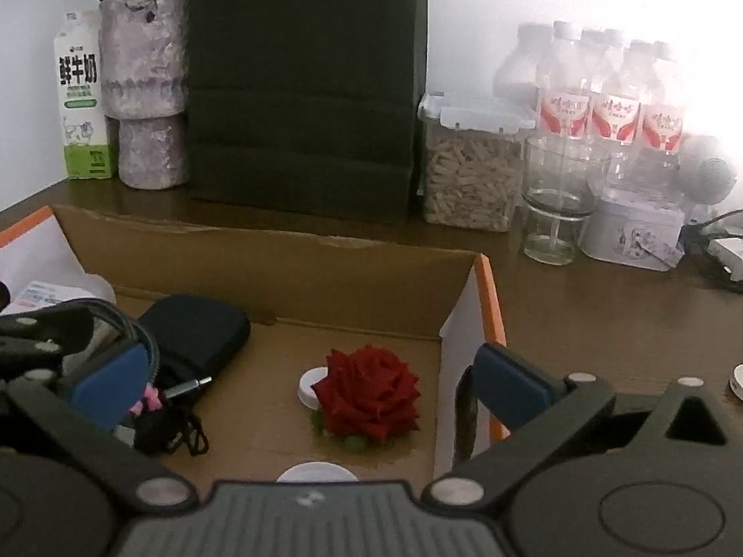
From this photo, how wide is the red rose-like ornament? In meters, please.
Answer: Approximately 0.056 metres
If you measured from the camera, would the red rose-like ornament or the small white cap at (312, 376) be closer?
Answer: The red rose-like ornament
